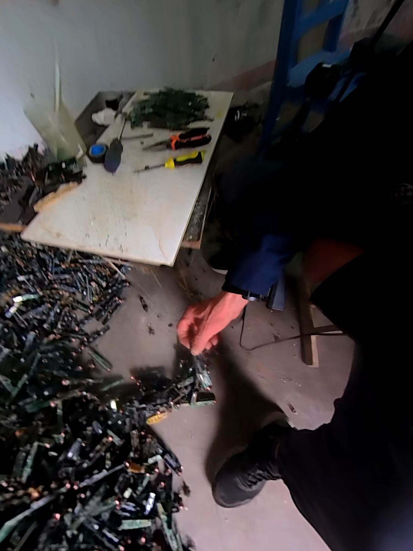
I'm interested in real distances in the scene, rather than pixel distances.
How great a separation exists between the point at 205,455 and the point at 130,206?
655 mm

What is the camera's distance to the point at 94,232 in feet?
1.235

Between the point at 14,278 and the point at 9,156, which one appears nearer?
the point at 14,278

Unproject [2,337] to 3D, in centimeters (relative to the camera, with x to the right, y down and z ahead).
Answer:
(-67.1, 20.2, 68.1)

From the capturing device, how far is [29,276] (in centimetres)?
78.5

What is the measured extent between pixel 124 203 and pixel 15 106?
1.063m

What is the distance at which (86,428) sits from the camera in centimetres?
53.7

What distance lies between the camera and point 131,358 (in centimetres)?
68.6

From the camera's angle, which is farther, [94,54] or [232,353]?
[94,54]

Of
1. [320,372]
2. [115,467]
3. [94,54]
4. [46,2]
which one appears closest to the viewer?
[115,467]

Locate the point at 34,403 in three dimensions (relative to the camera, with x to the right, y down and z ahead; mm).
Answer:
(-455, 340, 550)

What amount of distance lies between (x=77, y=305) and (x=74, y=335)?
0.377 ft

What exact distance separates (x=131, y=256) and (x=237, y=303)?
19.5 cm

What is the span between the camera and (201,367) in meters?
0.393

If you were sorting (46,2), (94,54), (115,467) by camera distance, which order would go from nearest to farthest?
(115,467) < (46,2) < (94,54)

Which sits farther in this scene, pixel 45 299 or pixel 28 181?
pixel 28 181

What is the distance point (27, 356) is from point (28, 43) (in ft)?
3.875

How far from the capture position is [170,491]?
0.518 meters

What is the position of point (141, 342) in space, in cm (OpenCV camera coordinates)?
(-22.0, 22.9, 70.8)

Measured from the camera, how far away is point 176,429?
23.12 inches

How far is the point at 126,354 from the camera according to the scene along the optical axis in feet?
2.269

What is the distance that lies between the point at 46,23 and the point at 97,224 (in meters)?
0.996

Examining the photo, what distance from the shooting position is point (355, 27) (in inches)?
40.88
